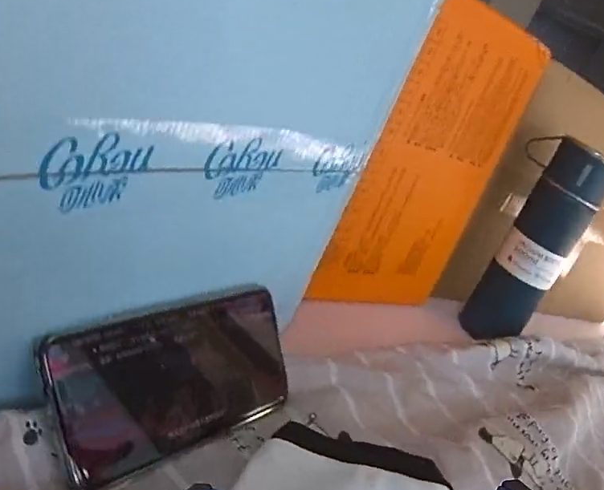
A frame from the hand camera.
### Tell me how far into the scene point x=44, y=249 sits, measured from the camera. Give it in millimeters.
Roughly 219 mm.

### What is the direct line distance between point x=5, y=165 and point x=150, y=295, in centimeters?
Roughly 11 cm.

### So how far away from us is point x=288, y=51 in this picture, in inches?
Roughly 11 in.

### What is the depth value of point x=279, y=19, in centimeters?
Roughly 26 cm.

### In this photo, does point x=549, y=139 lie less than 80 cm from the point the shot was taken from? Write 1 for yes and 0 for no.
1

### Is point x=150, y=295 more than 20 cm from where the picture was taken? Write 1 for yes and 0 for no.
1

